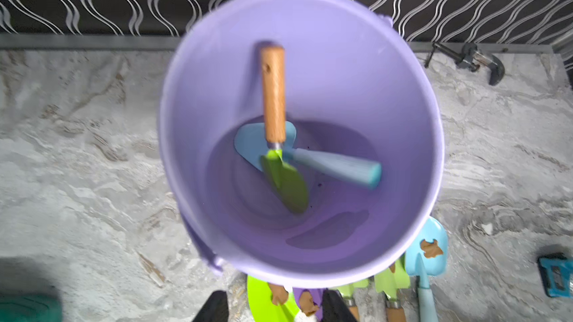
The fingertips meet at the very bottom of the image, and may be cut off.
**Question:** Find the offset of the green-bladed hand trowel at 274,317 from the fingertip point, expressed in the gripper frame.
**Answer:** Left: 4 millimeters, down: 197 millimeters, forward: 123 millimeters.

